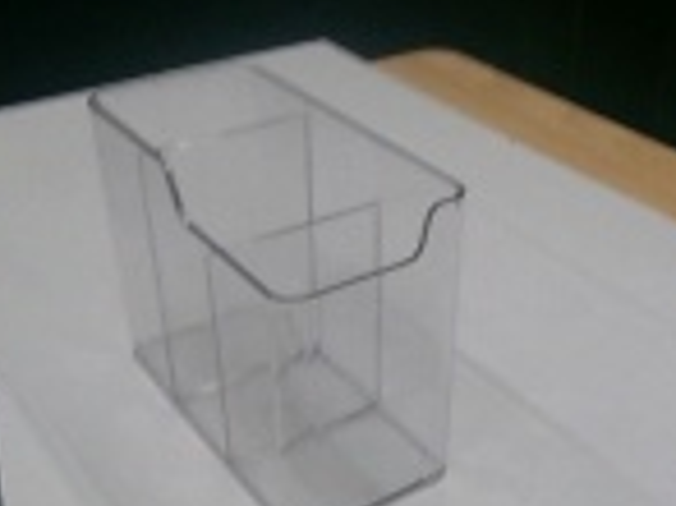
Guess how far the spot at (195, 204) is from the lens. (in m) 0.327m
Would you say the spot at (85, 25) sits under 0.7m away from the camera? No
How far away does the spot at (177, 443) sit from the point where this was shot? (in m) 0.340m
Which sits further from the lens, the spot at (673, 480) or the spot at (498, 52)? The spot at (498, 52)
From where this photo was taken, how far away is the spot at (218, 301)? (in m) 0.286m
